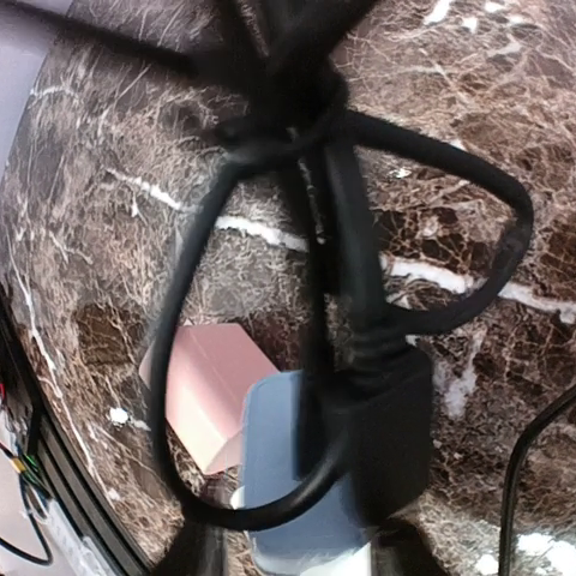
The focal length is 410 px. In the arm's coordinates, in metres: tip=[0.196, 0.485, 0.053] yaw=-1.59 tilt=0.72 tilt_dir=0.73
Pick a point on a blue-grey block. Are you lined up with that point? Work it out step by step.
Blue-grey block: pixel (281, 479)
Spot straight below the gripper: (314, 497)
Gap right in the image ≈ -0.003 m
Gap up in the image ≈ 0.008 m
Image right, in the arm's axes = (cos(yaw), sin(yaw)) = (cos(-1.59), sin(-1.59)) = (-0.019, -1.000)
Image up, in the arm's axes = (-sin(yaw), cos(yaw)) = (1.000, -0.019)
Move = gap right × image right + gap up × image up = -0.003 × (-0.019, -1.000) + 0.008 × (1.000, -0.019) = (0.008, 0.003) m
New position = tip + move = (0.196, 0.485) + (0.008, 0.003) = (0.204, 0.488) m
Length of the move = √(0.008² + 0.003²) = 0.009 m
Lined up (within 0.02 m)? 0.009 < 0.02, so yes
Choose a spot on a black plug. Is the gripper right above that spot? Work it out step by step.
Black plug: pixel (388, 432)
Spot straight below the gripper: (314, 497)
Gap right in the image ≈ 0.020 m
Gap up in the image ≈ 0.021 m
Image right, in the arm's axes = (cos(yaw), sin(yaw)) = (cos(-1.59), sin(-1.59)) = (-0.019, -1.000)
Image up, in the arm's axes = (-sin(yaw), cos(yaw)) = (1.000, -0.019)
Move = gap right × image right + gap up × image up = 0.020 × (-0.019, -1.000) + 0.021 × (1.000, -0.019) = (0.021, -0.020) m
New position = tip + move = (0.196, 0.485) + (0.021, -0.020) = (0.217, 0.465) m
Length of the move = √(0.021² + (-0.020)²) = 0.029 m
Lined up (within 0.02 m)? 0.029 ≥ 0.02, so no
